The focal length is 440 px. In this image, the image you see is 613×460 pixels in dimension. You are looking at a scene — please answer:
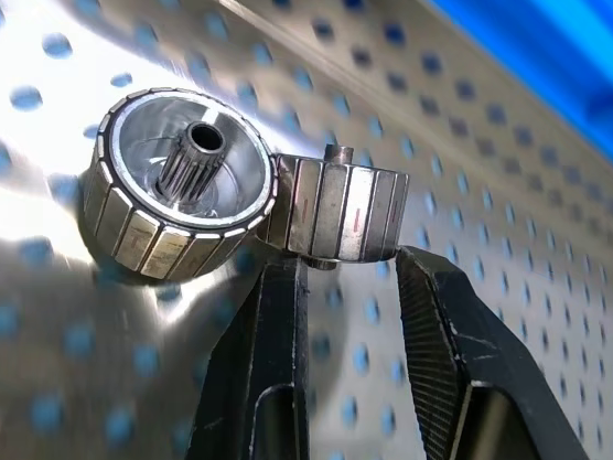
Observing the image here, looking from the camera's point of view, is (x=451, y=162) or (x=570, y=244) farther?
(x=570, y=244)

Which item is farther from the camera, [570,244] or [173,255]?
[570,244]

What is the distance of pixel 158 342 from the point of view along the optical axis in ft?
0.316

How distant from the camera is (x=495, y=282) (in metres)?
0.166

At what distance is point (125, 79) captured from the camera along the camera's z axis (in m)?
0.105

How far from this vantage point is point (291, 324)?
7.0 centimetres

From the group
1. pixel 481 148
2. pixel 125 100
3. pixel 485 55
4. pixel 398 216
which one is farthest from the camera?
pixel 481 148

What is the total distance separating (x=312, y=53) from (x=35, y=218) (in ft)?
0.306

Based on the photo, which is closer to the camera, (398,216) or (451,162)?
(398,216)

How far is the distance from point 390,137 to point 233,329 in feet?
0.319

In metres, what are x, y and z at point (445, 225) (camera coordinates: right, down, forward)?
(0.050, -0.002, 0.155)

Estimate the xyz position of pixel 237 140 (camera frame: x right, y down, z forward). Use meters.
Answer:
(-0.014, -0.019, 0.090)

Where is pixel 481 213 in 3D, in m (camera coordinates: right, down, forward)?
(0.067, -0.006, 0.166)

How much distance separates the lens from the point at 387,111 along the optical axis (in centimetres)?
14.8

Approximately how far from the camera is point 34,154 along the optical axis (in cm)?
9.2

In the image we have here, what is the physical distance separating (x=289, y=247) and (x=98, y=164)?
0.140ft

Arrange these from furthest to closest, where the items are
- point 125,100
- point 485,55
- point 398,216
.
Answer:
1. point 485,55
2. point 398,216
3. point 125,100

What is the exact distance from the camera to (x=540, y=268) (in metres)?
0.182

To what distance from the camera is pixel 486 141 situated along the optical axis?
6.58 inches

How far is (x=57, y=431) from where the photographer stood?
8.5 centimetres

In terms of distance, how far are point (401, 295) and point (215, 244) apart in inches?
1.64

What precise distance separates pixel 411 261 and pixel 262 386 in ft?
0.138

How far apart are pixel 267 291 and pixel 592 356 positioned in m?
0.184
